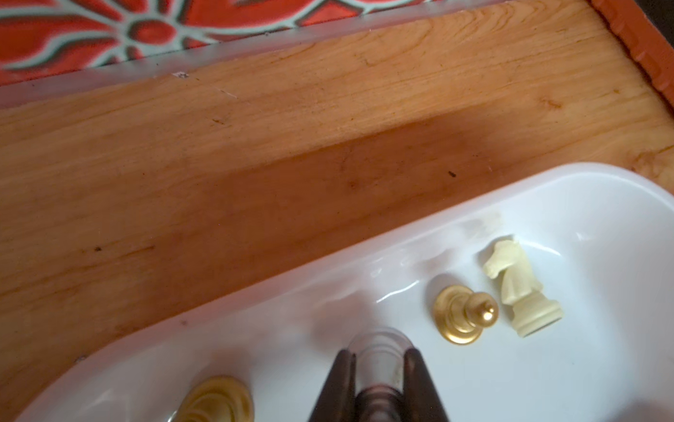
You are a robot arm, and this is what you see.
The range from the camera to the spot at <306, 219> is 0.175 meters.
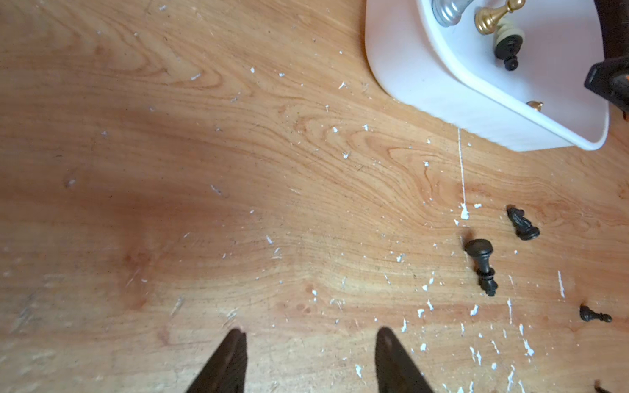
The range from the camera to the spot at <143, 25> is 0.139 meters.
